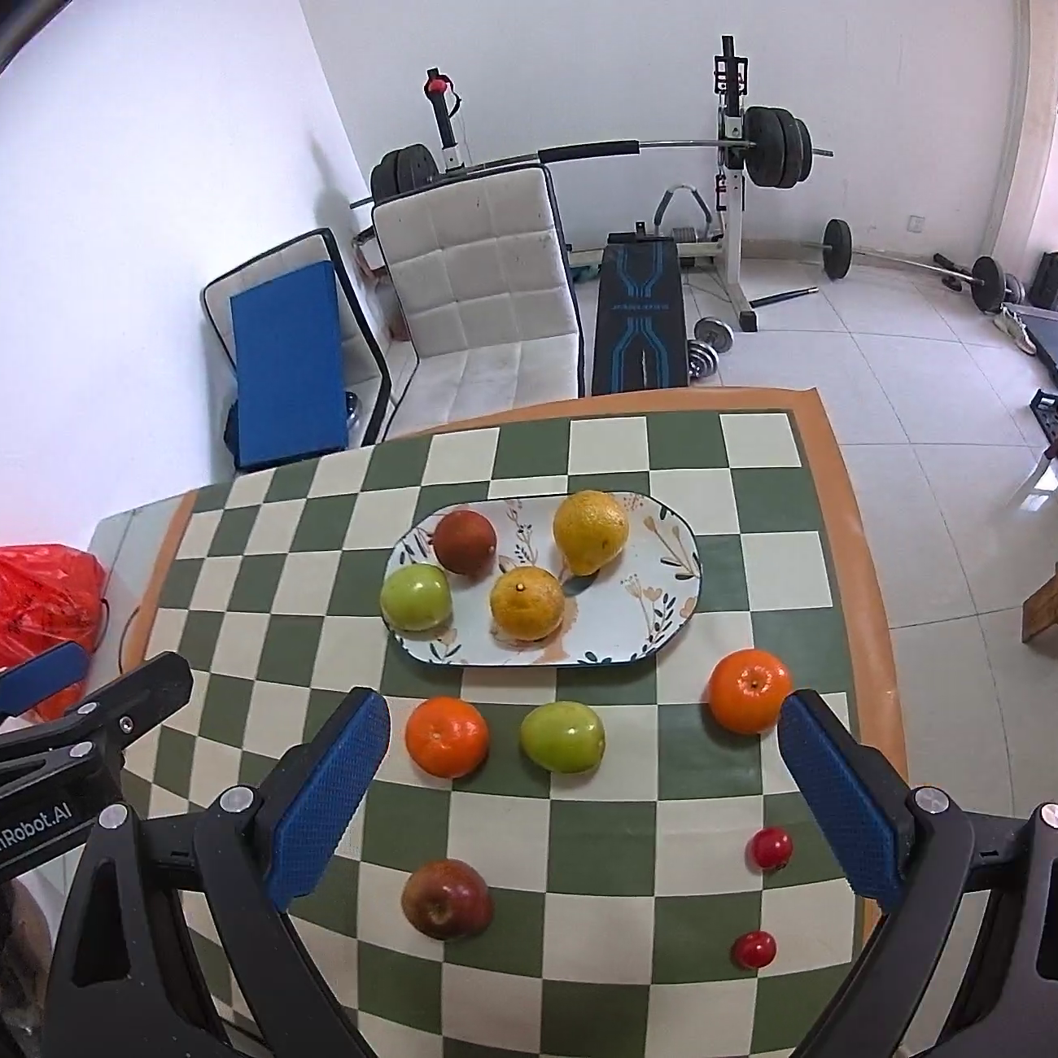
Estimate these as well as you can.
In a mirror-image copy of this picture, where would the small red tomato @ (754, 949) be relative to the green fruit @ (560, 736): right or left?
left
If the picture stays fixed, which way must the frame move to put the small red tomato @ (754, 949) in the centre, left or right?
right
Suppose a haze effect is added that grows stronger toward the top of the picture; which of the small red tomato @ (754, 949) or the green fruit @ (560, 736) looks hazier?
the green fruit
